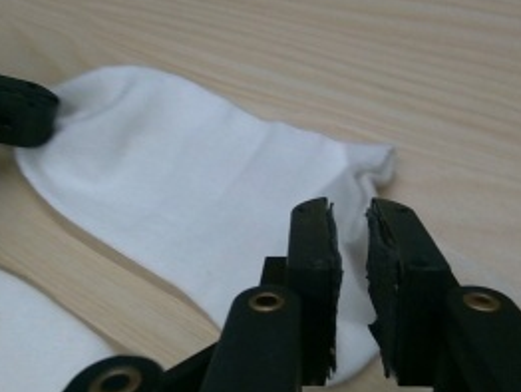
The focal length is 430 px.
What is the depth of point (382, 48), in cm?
20.8
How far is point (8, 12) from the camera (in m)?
0.266
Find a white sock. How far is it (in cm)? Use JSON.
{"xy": [179, 176], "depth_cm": 18.2}
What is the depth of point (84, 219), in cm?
17.7
